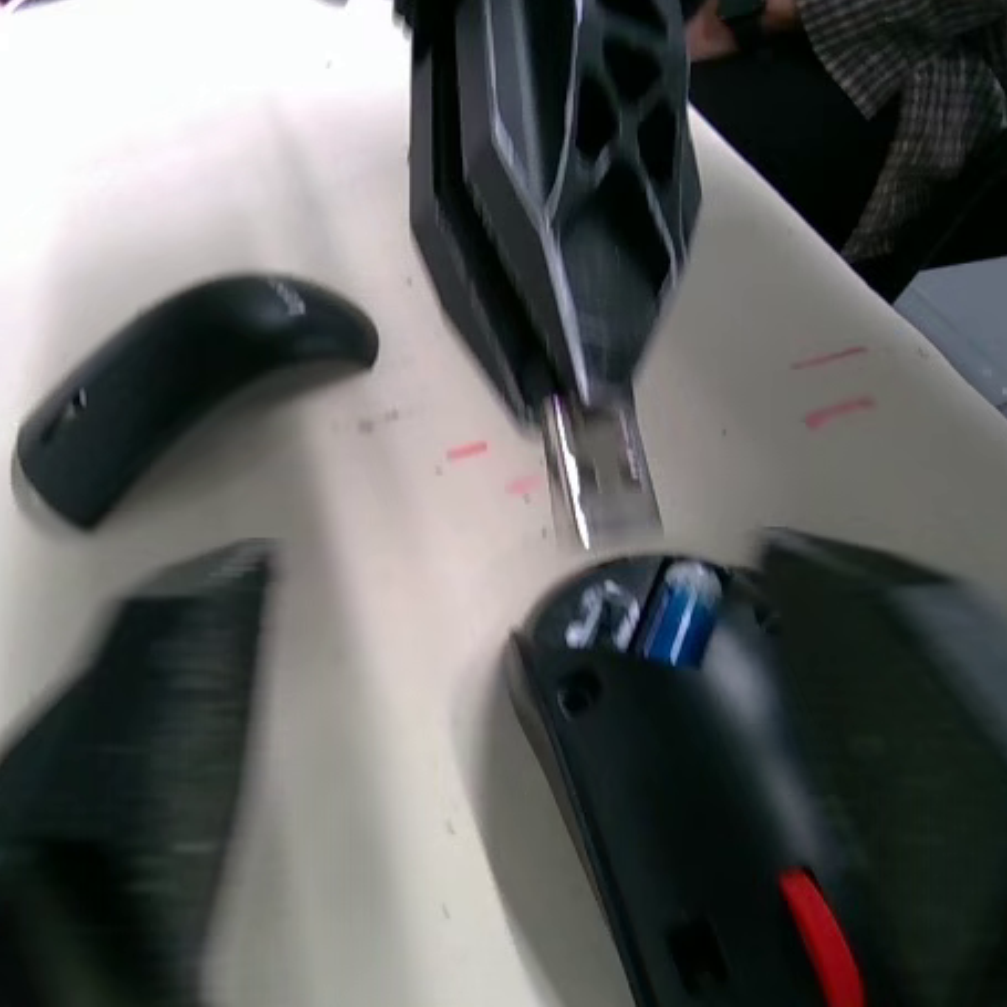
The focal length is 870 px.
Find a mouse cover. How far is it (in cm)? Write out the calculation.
Pixel: (178, 375)
Opposite edges: (23, 475), (335, 293)
Apparent size = √((335 − 23)² + (475 − 293)²) = 361 px
Real size ≈ 10.8 cm
Distance from the camera = focal length × real size ÷ apparent size = 870 × 10.8 ÷ 361 = 26.0 cm
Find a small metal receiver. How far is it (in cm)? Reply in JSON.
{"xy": [594, 463], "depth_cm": 9.6}
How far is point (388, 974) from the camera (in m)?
0.16
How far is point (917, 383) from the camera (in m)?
0.24
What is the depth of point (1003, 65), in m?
0.77
